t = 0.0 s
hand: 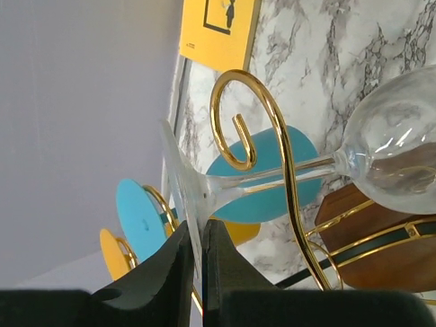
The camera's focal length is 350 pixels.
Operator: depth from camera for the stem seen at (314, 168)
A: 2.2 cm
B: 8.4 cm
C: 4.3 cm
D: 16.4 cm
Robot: D
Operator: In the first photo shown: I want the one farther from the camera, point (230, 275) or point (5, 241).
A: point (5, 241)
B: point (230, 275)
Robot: A
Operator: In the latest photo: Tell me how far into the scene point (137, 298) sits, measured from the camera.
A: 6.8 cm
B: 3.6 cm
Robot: A
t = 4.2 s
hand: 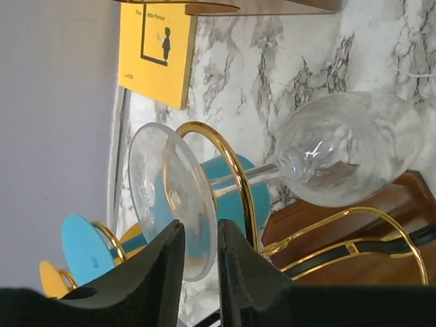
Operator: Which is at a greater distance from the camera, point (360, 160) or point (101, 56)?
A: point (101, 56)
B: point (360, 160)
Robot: A
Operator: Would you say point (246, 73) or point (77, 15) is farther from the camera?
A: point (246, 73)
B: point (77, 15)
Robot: B
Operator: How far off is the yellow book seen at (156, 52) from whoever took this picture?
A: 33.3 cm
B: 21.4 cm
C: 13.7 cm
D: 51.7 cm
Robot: D
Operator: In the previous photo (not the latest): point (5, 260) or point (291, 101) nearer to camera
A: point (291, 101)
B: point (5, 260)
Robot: A
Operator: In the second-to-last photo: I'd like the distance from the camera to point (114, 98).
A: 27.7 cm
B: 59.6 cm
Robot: B
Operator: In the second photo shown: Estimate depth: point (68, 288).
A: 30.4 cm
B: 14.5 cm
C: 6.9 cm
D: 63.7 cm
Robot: A
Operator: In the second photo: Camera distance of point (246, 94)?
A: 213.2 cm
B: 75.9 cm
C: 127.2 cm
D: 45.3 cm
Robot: D
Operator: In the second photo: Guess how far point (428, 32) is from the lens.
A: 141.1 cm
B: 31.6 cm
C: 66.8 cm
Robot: B
